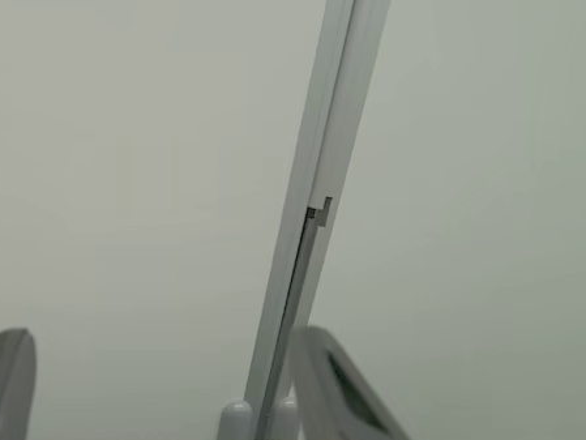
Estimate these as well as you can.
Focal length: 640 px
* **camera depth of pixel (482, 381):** 36.1 in
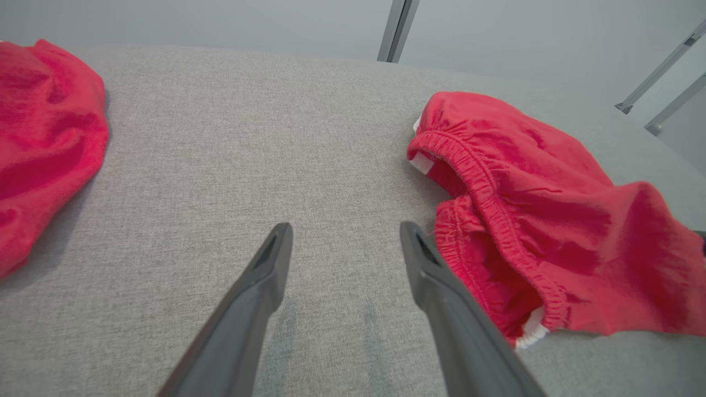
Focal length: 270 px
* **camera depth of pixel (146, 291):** 5.6 in
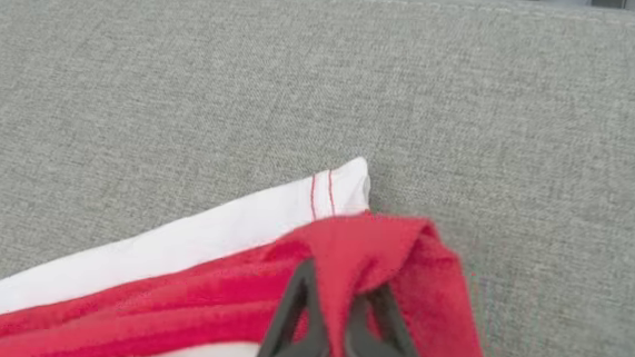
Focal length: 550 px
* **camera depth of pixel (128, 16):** 8.8 in
